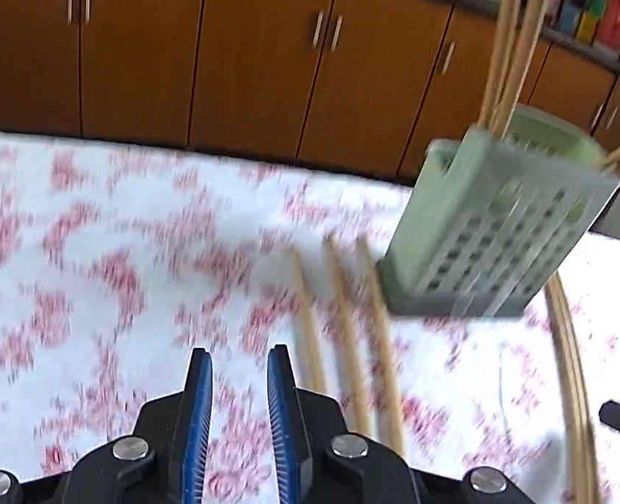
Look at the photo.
**I want to know how far the point at (345,119) is from the point at (75,488).
a: 2.66 m
b: 1.46 m
c: 4.84 m
d: 8.82 m**
b

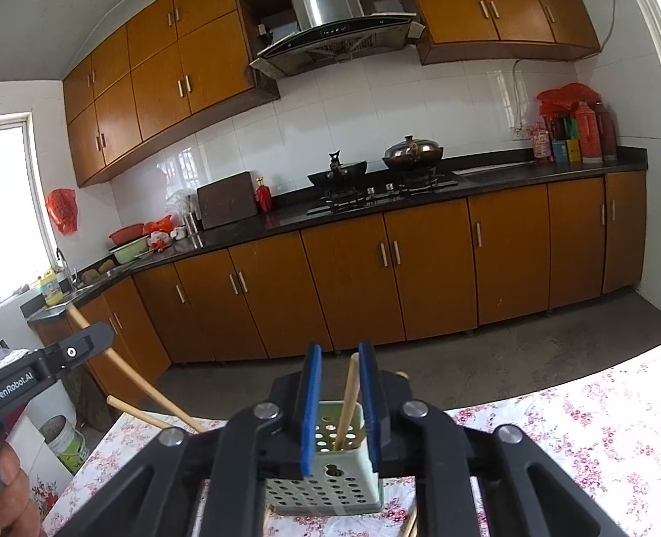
**I want to know how far the point at (318,10) is from the point at (457,274).
a: 2.21 m
b: 1.50 m**
b

